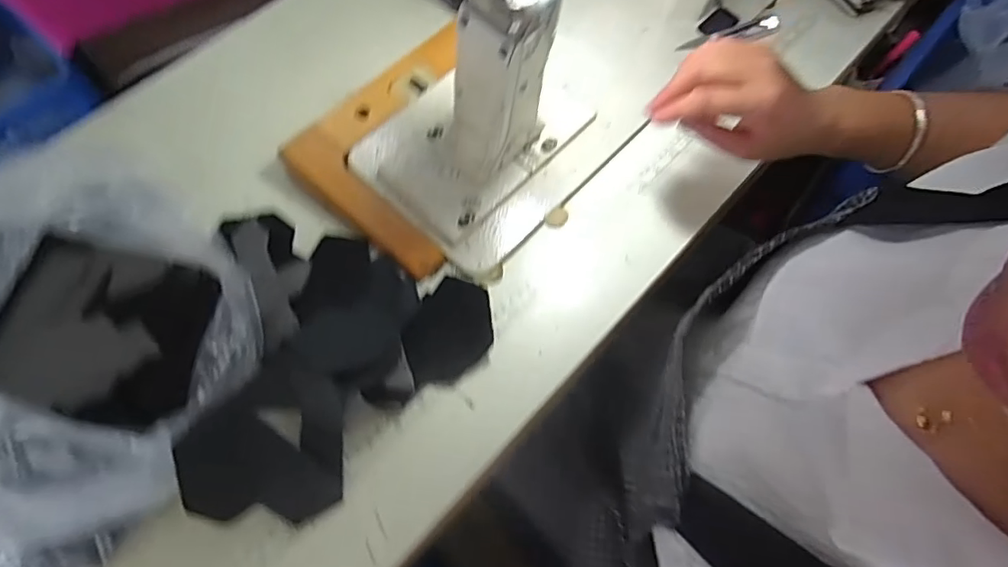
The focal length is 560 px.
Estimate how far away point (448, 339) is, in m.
0.447
